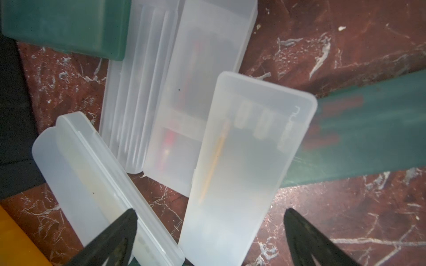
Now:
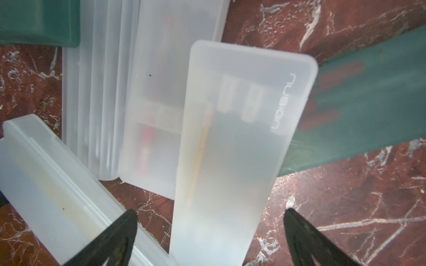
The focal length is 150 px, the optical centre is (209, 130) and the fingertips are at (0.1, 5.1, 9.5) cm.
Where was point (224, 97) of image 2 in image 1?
[241, 116]
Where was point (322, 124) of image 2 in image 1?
[324, 146]
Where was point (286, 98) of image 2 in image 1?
[291, 124]
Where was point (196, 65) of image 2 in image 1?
[221, 90]
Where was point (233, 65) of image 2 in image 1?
[250, 93]
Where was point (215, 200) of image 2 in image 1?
[224, 202]
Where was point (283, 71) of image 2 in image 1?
[289, 103]
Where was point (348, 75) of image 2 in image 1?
[349, 106]
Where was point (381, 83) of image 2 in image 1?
[379, 117]
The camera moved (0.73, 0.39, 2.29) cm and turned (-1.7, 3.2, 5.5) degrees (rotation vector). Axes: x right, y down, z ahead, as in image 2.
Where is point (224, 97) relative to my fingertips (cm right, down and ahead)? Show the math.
Match in image 1: (241, 116)
Lens distortion: small
Corrected for the turn = (241, 116) rotated by (1.7, -3.2, -5.5) degrees = (231, 109)
Parallax in y = 109 − 97 = 12 px
Pixels from centre = 109 − 130 = -21 px
Depth = (focal length × move down − pixels from centre × move ahead) ÷ parallax = (150 × 0.39 − (-21) × 2.29) ÷ 12 = (58.5 − (-48.09)) ÷ 12 = 106.59 ÷ 12 = 8.9 cm
Right of the camera = (x − centre x) × depth ÷ focal length = (224 − 209) × 8.9 ÷ 150 = 0.9 cm
Down from the camera = (y − centre y) × depth ÷ focal length = (97 − 130) × 8.9 ÷ 150 = -2.0 cm
Offset = (right, down, depth) − fingertips = (0.9, -2.0, 8.9) − (0.1, 5.1, 9.5) = (0.8, -7.1, -0.6) cm
Between the fingers? no
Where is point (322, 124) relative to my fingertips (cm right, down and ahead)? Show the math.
Match in image 1: (324, 146)
Lens distortion: small
Corrected for the turn = (324, 146) rotated by (1.7, -3.2, -5.5) degrees = (312, 131)
Parallax in x = 312 − 322 = -10 px
Pixels from centre = 312 − 209 = 103 px
Depth = (focal length × move right − pixels from centre × move ahead) ÷ parallax = (150 × 0.73 − 103 × 2.29) ÷ (-10) = (109.5 − 235.87) ÷ (-10) = -126.37 ÷ (-10) = 12.6 cm
Right of the camera = (x − centre x) × depth ÷ focal length = (322 − 209) × 12.6 ÷ 150 = 9.5 cm
Down from the camera = (y − centre y) × depth ÷ focal length = (124 − 130) × 12.6 ÷ 150 = -0.5 cm
Offset = (right, down, depth) − fingertips = (9.5, -0.5, 12.6) − (0.1, 5.1, 9.5) = (9.4, -5.6, 3.1) cm
Between the fingers? no
